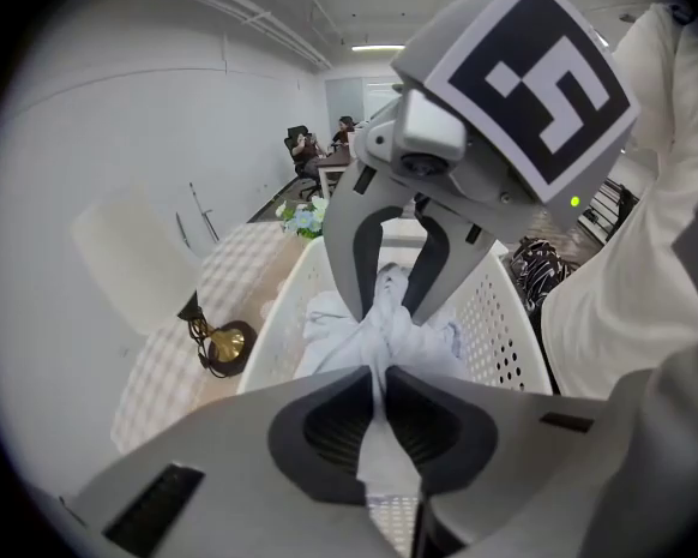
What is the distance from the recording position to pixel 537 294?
0.92 meters

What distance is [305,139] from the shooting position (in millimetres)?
2206

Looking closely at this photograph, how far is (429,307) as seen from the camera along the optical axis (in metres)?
0.13

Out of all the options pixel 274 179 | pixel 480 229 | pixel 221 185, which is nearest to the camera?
pixel 480 229

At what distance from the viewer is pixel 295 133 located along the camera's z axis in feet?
7.26

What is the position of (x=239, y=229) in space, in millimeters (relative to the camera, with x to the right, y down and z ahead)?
(-504, -221, 768)

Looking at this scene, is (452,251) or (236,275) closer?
(452,251)

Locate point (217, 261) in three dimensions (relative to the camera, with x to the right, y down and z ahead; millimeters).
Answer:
(-496, -66, 622)

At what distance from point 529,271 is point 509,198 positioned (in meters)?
1.58

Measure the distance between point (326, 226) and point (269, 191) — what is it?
314.7 centimetres

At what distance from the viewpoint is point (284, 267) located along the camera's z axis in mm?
540

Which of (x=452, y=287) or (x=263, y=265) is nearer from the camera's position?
(x=452, y=287)

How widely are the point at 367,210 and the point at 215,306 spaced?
0.54 m

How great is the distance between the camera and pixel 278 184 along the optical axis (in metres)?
2.87

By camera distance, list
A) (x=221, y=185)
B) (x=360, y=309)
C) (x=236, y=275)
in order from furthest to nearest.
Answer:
(x=221, y=185) > (x=236, y=275) > (x=360, y=309)

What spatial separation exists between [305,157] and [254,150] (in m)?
0.75

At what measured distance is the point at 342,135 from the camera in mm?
2313

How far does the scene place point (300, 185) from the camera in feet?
10.48

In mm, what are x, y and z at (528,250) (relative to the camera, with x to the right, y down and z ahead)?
(1455, -240, 1065)

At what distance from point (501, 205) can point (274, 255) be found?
0.61 m

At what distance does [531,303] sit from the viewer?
961 mm

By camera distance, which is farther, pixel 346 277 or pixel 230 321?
pixel 230 321

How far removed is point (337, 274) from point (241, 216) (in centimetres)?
262.2
